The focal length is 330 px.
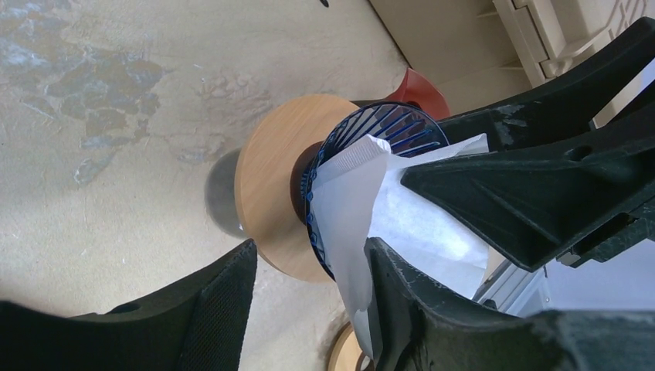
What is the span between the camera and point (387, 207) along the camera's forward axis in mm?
151

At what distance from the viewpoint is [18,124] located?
9.15 inches

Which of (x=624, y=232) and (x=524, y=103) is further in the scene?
(x=524, y=103)

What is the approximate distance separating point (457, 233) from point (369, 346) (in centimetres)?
7.3

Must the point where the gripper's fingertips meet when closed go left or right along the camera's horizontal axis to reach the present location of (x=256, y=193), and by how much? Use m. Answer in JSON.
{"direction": "left", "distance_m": 0.035}

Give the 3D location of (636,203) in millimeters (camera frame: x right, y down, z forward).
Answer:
(122, 6, 132)

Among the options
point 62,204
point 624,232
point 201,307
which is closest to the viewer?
point 201,307

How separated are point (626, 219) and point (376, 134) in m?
0.116

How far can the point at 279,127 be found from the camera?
19.4 cm

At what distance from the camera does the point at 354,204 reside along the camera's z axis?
149mm

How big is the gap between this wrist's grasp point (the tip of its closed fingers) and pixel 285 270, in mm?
55

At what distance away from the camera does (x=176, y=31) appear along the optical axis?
0.963 ft

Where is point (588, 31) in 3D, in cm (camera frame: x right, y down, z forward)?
(23.5, -14.4, 30.1)

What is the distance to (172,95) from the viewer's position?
290 millimetres

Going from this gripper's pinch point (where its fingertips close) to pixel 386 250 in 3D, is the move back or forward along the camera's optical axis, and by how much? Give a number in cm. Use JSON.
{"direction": "back", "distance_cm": 2.5}

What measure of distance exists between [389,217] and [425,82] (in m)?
0.183

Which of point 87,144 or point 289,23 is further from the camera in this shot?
point 289,23

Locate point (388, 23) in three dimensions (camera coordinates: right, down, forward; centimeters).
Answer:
(7.1, -21.2, 42.4)

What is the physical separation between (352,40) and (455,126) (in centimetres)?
25.6

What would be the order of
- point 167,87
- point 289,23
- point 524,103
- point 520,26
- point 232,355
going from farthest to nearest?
point 289,23 > point 520,26 > point 167,87 > point 524,103 > point 232,355

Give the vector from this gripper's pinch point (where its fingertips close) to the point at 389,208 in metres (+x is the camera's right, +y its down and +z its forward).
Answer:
(0.034, -0.015, 0.004)

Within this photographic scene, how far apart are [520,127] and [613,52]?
53 mm

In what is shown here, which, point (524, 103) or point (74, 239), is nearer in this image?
point (524, 103)

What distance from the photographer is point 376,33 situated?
43.2 cm

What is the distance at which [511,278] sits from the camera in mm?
608

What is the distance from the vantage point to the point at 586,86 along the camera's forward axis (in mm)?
169

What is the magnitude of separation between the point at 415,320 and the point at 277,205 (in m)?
0.130
